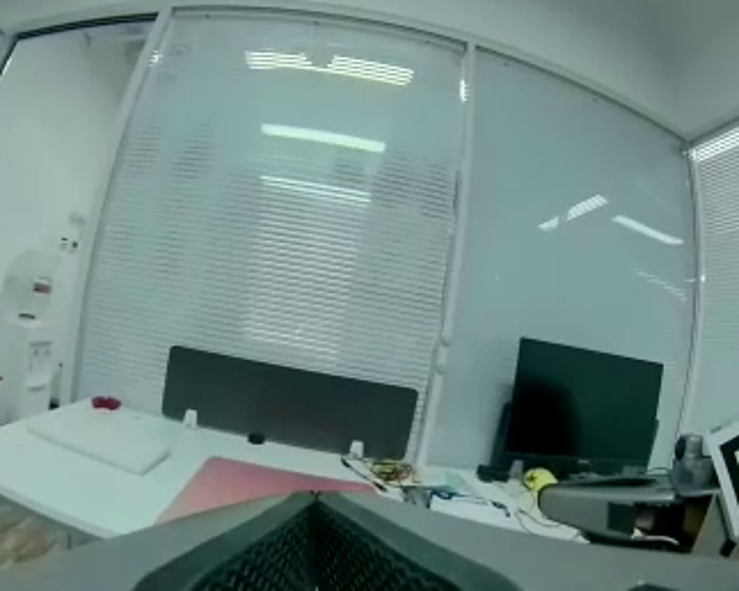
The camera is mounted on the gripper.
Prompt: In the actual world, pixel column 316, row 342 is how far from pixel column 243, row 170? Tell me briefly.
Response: Best guess: 62.1cm.

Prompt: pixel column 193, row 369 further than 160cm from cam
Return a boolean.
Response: false

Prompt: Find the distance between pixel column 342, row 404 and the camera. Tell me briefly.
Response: The camera is 100.7cm from pixel column 342, row 404.

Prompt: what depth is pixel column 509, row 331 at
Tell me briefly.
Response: Approximately 116.6cm.

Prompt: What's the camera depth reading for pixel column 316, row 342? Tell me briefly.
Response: Depth: 106.1cm.

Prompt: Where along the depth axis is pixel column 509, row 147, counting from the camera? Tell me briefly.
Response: It's about 124.0cm away.

